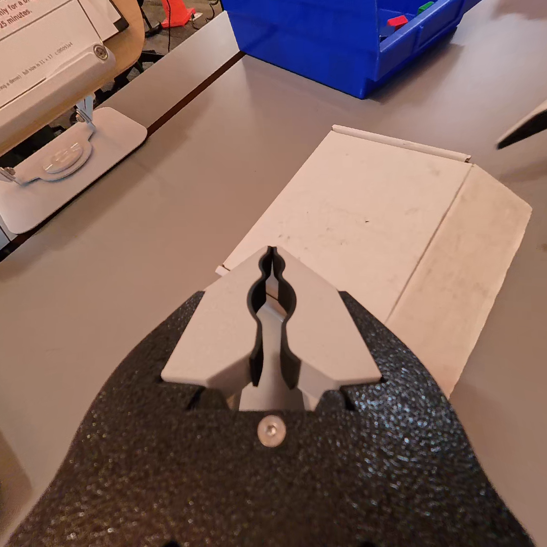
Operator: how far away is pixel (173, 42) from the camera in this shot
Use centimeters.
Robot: 227.6 cm
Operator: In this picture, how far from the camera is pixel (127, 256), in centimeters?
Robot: 24.8 cm
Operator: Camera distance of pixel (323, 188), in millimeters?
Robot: 169 mm
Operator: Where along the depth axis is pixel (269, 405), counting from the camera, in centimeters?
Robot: 16.3 cm
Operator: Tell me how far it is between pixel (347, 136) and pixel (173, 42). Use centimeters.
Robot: 320.1 cm
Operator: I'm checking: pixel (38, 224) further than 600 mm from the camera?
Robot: No
